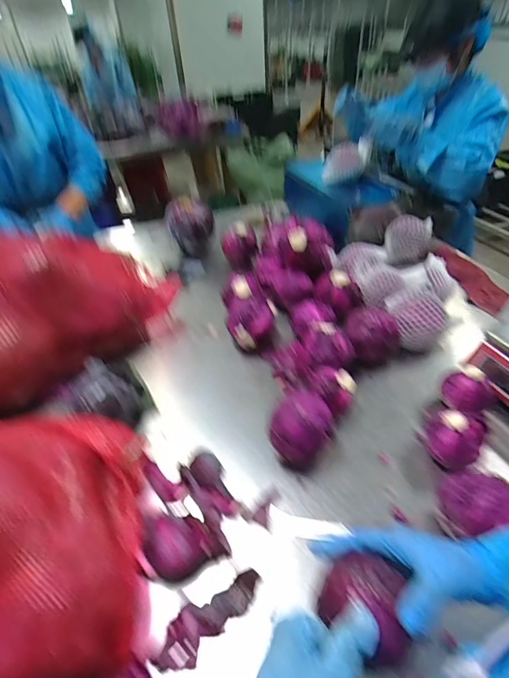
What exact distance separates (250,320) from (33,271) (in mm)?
452

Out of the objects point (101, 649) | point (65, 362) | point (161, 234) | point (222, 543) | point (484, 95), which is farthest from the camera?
point (161, 234)

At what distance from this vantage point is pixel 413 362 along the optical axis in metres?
0.79

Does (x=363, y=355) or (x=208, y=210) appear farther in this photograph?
(x=208, y=210)

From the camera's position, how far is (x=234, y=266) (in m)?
1.12

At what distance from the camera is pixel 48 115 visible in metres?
1.11

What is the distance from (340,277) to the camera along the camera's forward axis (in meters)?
0.87

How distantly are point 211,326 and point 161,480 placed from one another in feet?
1.35

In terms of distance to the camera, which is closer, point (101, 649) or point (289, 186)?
point (101, 649)

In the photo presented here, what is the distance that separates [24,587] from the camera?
0.37 meters

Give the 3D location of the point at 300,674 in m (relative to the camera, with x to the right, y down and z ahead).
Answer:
(0.034, 0.249, 0.264)

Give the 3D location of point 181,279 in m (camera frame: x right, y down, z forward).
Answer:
(-0.221, -0.181, 1.077)

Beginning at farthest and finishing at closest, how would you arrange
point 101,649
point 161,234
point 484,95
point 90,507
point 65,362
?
point 161,234 > point 484,95 > point 65,362 > point 90,507 > point 101,649

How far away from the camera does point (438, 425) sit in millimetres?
591

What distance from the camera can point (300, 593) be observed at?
1.605ft

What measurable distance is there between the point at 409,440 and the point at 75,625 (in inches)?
22.11

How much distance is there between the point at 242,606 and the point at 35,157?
1348mm

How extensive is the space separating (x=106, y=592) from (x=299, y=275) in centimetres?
72.0

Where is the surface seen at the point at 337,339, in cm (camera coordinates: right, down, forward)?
(16.9, 0.0, 72.4)

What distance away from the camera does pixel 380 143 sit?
1.16 m

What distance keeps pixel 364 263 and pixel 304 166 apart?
55.8 centimetres

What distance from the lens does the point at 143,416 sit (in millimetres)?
709

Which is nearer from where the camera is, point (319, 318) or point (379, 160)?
point (319, 318)
